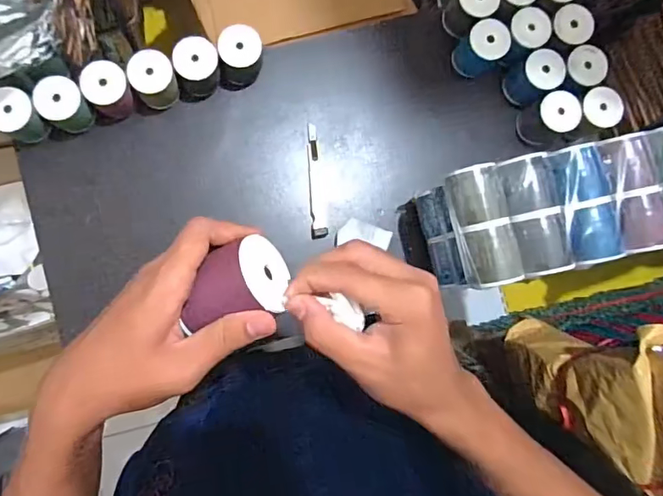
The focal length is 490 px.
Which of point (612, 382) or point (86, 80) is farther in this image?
point (612, 382)

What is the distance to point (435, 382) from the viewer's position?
0.321 meters

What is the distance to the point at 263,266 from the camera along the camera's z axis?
12.62 inches

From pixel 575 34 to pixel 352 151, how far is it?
33.7cm

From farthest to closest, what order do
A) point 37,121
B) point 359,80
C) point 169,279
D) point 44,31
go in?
1. point 359,80
2. point 37,121
3. point 44,31
4. point 169,279

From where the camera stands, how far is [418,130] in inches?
27.83

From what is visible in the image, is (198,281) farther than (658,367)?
No

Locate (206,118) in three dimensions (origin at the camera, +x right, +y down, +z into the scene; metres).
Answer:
(-0.177, -0.182, 0.673)

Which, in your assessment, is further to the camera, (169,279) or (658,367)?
(658,367)

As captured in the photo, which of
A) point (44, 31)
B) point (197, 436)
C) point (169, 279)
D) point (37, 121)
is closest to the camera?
point (169, 279)

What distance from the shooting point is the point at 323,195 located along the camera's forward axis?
67.7 cm

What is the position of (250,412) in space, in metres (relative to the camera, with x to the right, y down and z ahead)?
(-0.071, 0.142, 0.426)

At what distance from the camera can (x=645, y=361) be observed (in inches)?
28.65

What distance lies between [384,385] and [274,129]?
1.511 ft

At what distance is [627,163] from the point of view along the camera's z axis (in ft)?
1.831

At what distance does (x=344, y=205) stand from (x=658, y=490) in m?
0.582

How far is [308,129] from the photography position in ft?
2.237

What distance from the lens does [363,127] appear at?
69.3 cm

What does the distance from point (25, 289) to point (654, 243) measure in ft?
2.963

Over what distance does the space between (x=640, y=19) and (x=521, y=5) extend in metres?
0.339

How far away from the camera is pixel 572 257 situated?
21.70 inches

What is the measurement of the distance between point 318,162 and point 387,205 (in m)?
0.114

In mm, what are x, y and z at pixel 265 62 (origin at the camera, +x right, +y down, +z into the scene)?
(-93, -260, 669)
